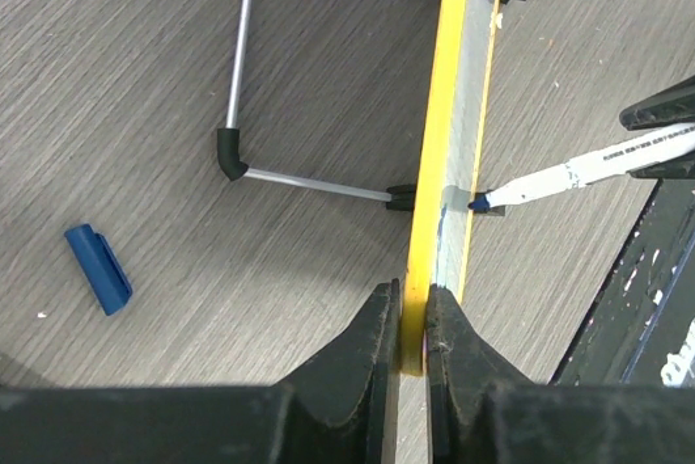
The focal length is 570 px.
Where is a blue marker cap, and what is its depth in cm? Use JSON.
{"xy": [111, 289], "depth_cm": 25.6}
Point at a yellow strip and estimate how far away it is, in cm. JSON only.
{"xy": [454, 11], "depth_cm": 13.2}
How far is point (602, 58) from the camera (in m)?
0.422
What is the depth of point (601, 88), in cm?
42.3
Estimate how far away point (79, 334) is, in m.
0.258
